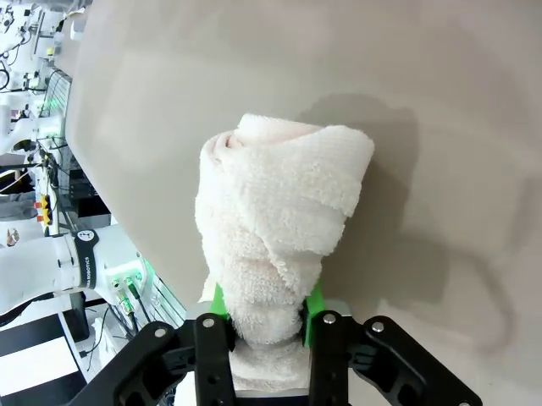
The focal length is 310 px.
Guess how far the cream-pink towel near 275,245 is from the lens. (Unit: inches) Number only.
4.3
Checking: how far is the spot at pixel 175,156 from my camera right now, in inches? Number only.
10.4
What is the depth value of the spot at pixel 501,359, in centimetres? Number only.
10.8
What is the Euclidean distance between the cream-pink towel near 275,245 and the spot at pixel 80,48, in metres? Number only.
0.672
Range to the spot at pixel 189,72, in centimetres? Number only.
24.5
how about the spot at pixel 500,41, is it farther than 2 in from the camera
Yes.
